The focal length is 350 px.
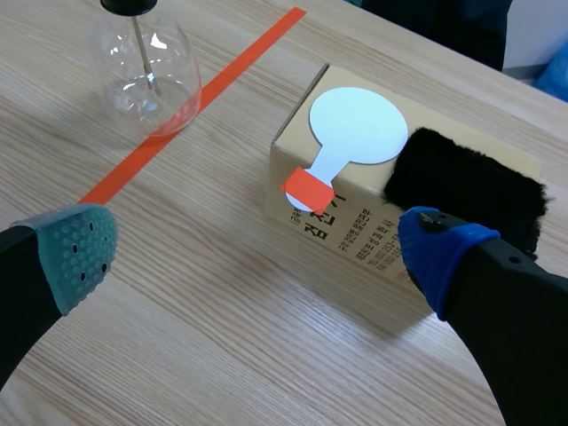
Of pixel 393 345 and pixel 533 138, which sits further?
pixel 533 138

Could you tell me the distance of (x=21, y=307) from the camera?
0.253 ft

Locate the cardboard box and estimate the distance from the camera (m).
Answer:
[346,234], 0.267 m

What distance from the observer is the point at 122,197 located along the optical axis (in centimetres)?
31.1

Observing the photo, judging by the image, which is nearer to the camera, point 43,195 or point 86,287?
point 86,287

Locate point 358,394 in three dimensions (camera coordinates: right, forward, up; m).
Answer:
(0.051, 0.255, -0.136)

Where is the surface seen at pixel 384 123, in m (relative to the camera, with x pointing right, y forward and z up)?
(0.067, 0.243, 0.061)

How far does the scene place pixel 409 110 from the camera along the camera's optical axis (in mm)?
254

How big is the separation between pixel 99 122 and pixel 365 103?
0.870 feet

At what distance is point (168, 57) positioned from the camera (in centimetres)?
28.5

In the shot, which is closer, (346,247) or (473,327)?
(473,327)

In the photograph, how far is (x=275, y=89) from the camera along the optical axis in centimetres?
39.4

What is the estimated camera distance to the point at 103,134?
13.44 inches

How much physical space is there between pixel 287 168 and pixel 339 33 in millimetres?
309

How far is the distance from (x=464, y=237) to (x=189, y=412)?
23.3cm

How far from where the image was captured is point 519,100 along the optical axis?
429 mm

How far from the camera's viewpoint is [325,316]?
0.917 ft

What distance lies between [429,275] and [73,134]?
360 millimetres
